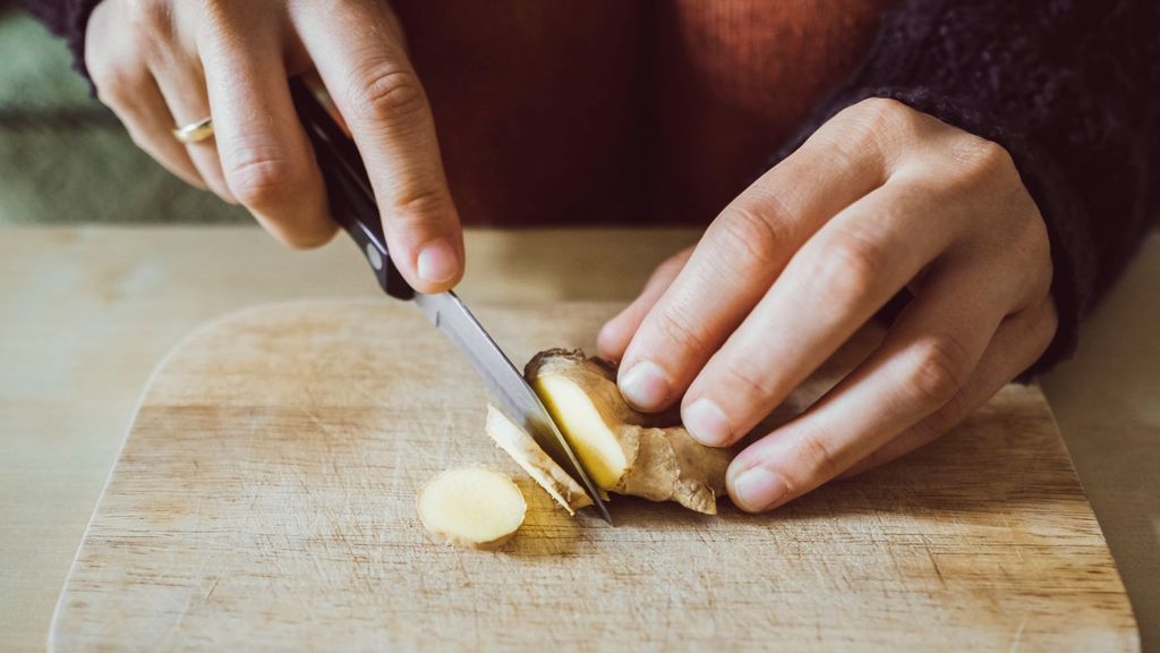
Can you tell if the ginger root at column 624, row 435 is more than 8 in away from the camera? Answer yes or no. Yes
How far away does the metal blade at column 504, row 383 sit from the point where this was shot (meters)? 0.376
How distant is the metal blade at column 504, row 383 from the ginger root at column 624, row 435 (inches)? 1.5
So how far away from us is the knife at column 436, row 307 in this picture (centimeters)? 39.2
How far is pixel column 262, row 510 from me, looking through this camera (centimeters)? 36.4
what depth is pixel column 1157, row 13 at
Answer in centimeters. 40.5
